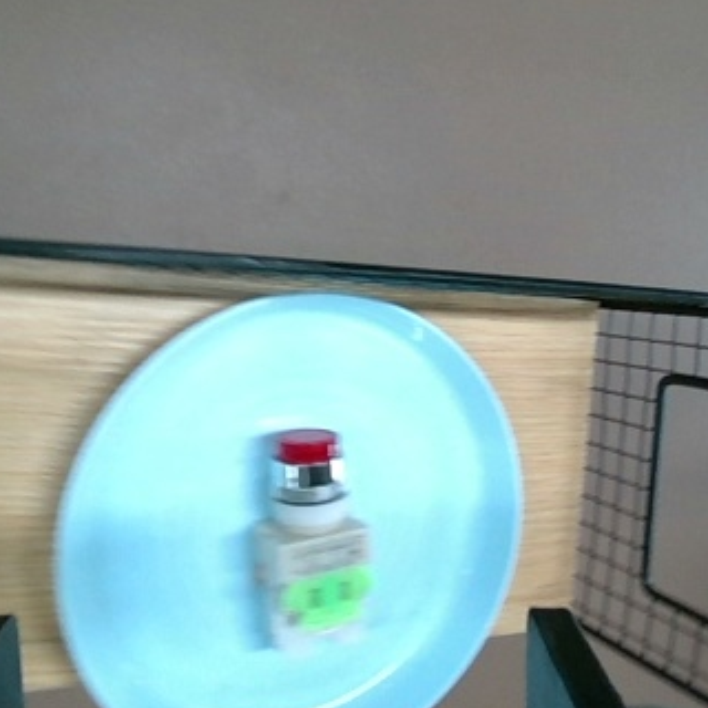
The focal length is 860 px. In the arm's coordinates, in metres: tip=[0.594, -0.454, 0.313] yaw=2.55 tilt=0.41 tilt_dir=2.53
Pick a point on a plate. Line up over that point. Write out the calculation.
Plate: pixel (175, 656)
Going straight down, the gripper lands at: (130, 447)
Error right in the picture ≈ 0.014 m
Error up in the picture ≈ -0.081 m
Picture right, in the arm's axes = (cos(yaw), sin(yaw)) = (cos(2.55), sin(2.55)) = (-0.830, 0.558)
Picture up, in the arm's axes = (-sin(yaw), cos(yaw)) = (-0.558, -0.830)
Move = error right · picture right + error up · picture up = 0.014 · (-0.830, 0.558) + (-0.081) · (-0.558, -0.830) = (0.034, 0.075) m
Goal = tip + move = (0.594, -0.454) + (0.034, 0.075) = (0.628, -0.379) m
Distance to move = √(0.034² + 0.075²) = 0.082 m
Already lined up (within 0.02 m)? 0.082 ≥ 0.02, so no
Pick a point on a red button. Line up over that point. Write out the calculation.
Red button: pixel (304, 445)
Going straight down, the gripper lands at: (130, 447)
Error right in the picture ≈ 0.062 m
Error up in the picture ≈ -0.004 m
Picture right, in the arm's axes = (cos(yaw), sin(yaw)) = (cos(2.55), sin(2.55)) = (-0.830, 0.558)
Picture up, in the arm's axes = (-sin(yaw), cos(yaw)) = (-0.558, -0.830)
Move = error right · picture right + error up · picture up = 0.062 · (-0.830, 0.558) + (-0.004) · (-0.558, -0.830) = (-0.049, 0.038) m
Goal = tip + move = (0.594, -0.454) + (-0.049, 0.038) = (0.545, -0.416) m
Distance to move = √((-0.049)² + 0.038²) = 0.062 m
Already lined up (within 0.02 m)? 0.062 ≥ 0.02, so no
